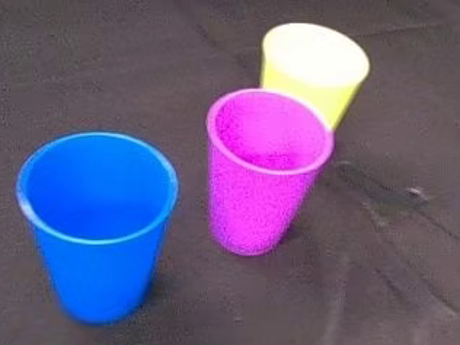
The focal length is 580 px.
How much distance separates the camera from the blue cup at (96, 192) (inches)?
11.3 inches from the camera.
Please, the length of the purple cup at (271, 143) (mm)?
Roughly 92 millimeters at its longest.
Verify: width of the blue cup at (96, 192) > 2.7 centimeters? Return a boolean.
true
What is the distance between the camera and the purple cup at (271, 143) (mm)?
It's about 338 millimeters away.
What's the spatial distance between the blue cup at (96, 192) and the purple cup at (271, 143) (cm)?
About 10.4 centimeters apart.
